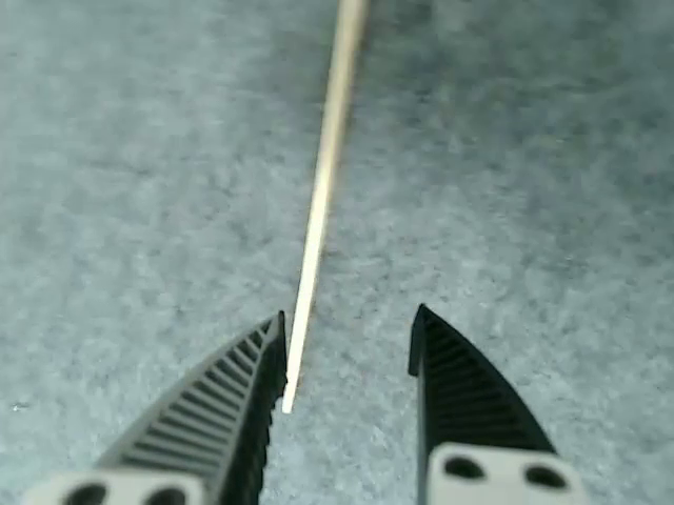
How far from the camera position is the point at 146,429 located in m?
0.09

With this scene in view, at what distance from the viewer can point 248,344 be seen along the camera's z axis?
0.372ft

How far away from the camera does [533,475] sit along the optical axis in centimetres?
7.6

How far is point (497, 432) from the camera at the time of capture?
3.39 inches

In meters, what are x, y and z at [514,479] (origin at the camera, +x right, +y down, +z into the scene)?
(0.027, 0.034, 0.072)

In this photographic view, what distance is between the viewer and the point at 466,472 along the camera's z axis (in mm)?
76

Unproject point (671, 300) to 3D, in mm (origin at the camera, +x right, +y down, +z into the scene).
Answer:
(132, 18, 188)

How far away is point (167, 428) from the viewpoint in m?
0.09

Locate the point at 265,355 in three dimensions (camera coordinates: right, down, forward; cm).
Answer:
(-1.6, 2.4, 11.1)

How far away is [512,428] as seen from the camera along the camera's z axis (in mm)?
87

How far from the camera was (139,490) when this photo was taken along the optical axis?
70mm

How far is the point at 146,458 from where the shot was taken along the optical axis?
0.08m
